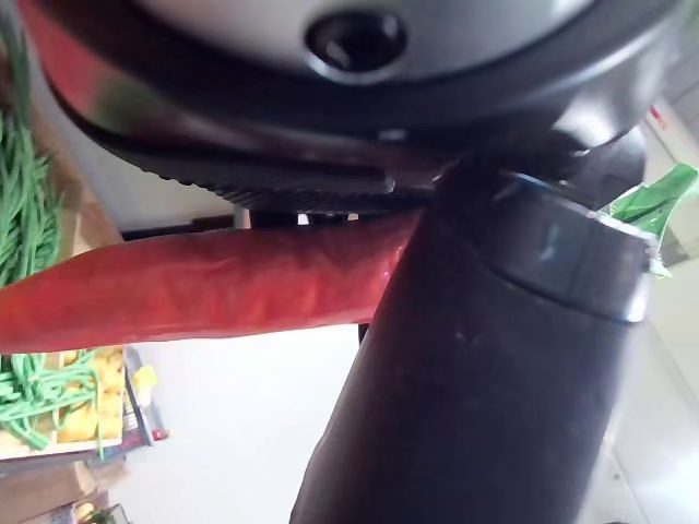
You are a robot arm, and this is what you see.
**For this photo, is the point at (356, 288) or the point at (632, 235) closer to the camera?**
the point at (632, 235)

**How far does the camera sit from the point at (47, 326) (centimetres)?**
~10 centimetres

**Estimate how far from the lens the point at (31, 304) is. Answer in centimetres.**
~10 centimetres

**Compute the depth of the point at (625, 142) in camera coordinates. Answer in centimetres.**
~6 centimetres

